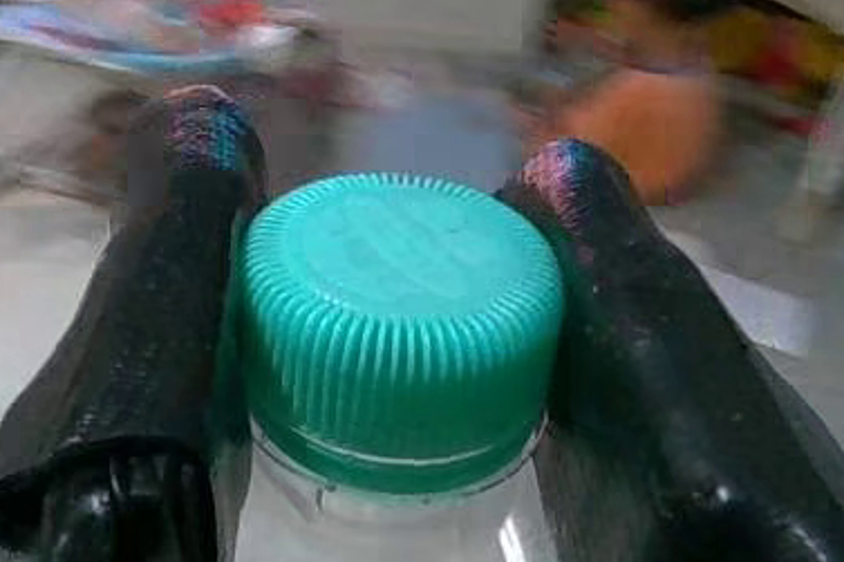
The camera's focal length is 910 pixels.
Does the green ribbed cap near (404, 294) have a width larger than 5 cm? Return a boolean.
False
